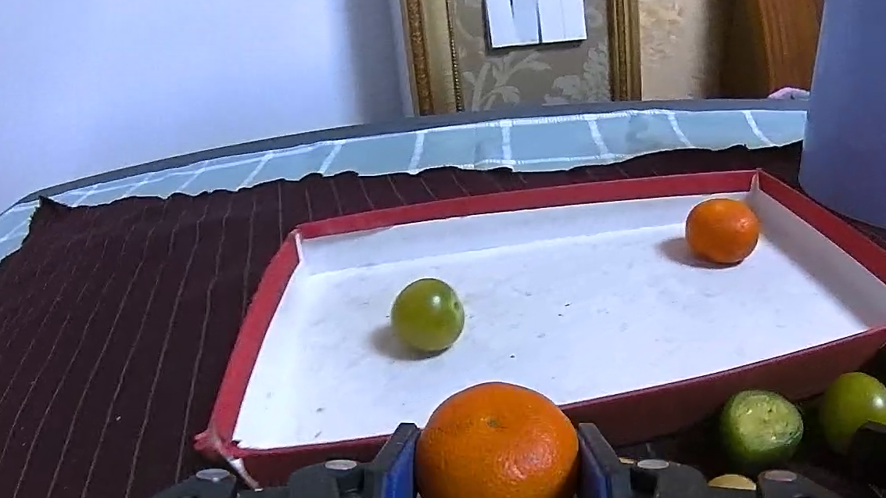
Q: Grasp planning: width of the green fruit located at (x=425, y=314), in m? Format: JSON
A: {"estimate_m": 0.034}
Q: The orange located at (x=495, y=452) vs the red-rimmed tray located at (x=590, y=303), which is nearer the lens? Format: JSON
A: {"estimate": "orange"}
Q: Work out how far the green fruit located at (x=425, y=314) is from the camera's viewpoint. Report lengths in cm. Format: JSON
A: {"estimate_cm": 26.7}
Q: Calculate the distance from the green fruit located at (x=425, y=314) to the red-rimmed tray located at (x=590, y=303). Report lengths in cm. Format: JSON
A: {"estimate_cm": 9.0}
